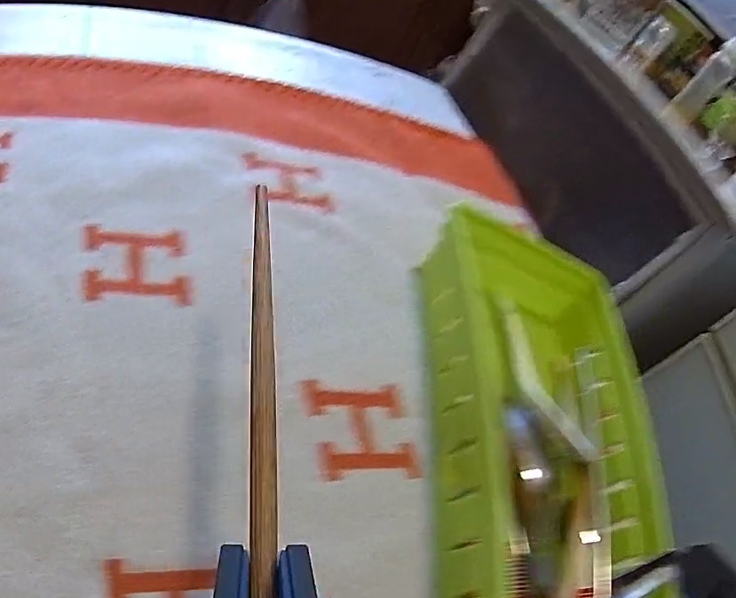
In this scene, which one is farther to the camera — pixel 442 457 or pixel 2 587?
pixel 442 457

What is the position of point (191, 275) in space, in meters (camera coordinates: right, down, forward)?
(-0.076, -0.012, 0.232)

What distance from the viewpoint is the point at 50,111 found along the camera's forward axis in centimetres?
26.1

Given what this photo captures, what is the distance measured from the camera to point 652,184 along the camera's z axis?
62.6cm

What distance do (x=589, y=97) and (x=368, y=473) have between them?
706 millimetres

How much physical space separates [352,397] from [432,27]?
3.047 feet

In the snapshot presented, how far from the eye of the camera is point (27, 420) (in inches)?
6.29

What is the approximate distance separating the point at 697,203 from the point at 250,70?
508 millimetres

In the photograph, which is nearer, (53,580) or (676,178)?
(53,580)

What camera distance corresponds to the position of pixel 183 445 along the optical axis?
0.183 meters

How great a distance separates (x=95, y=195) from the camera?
0.236 metres

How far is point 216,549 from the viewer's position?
0.544 feet

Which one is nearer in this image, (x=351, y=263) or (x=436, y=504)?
(x=436, y=504)

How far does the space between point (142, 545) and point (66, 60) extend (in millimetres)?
306

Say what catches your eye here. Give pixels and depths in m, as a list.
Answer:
- slotted lime-green plastic tray [461,446]: 0.220 m

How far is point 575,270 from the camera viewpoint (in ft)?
1.047

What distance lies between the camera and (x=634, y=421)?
0.264 meters

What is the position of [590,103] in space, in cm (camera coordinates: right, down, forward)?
(32.8, -29.4, 71.3)
